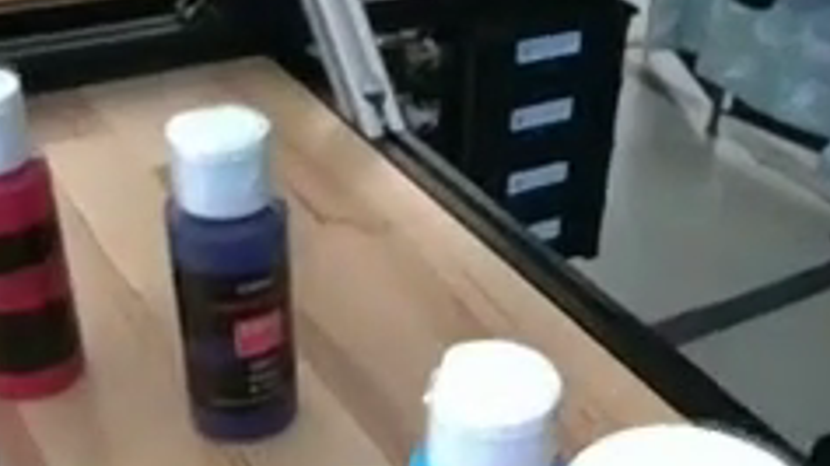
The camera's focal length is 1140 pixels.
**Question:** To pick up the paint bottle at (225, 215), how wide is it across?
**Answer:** Looks like 3.1 centimeters.

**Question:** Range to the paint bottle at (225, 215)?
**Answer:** Estimated at 30.7 centimeters.

